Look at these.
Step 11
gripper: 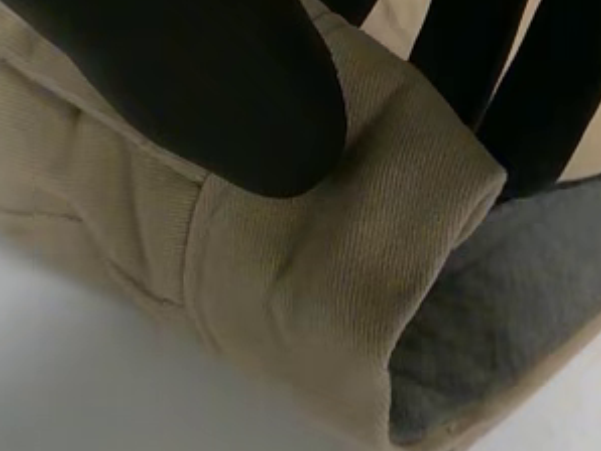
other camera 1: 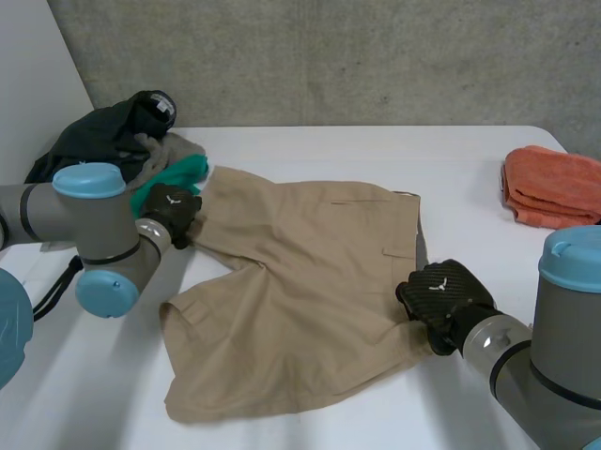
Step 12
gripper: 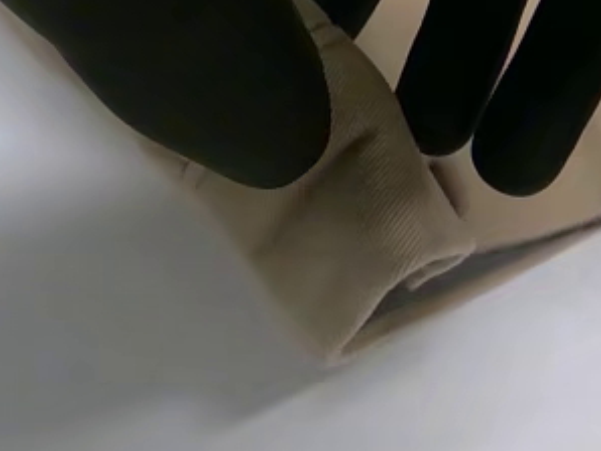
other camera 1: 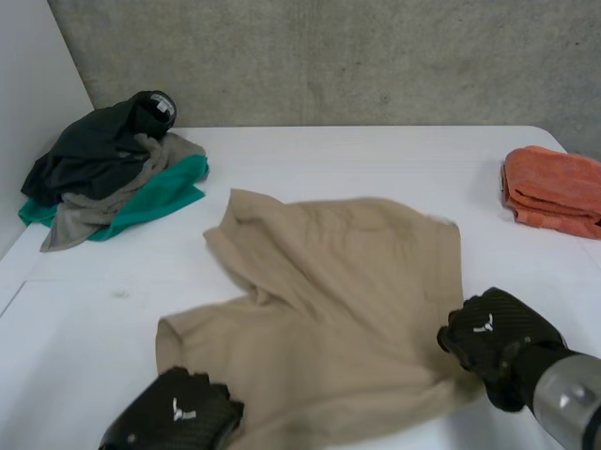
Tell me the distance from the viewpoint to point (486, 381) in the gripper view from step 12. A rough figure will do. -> In camera coordinates, point (486, 381) in the gripper view from step 12 has a depth of 245 mm.
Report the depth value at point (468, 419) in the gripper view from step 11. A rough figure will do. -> The z-distance from the camera to point (468, 419) in the gripper view from step 11 is 179 mm.
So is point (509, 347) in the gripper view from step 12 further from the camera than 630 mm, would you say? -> Nope
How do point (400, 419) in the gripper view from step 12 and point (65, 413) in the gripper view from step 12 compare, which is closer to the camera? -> In the comparison between point (400, 419) in the gripper view from step 12 and point (65, 413) in the gripper view from step 12, the closer to the camera is point (65, 413) in the gripper view from step 12.
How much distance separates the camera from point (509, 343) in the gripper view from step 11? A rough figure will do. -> Point (509, 343) in the gripper view from step 11 lies at roughly 196 mm from the camera.
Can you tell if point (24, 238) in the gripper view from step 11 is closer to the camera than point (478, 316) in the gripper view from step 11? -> Yep
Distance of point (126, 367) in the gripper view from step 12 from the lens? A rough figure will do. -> In camera coordinates, point (126, 367) in the gripper view from step 12 has a depth of 204 mm.
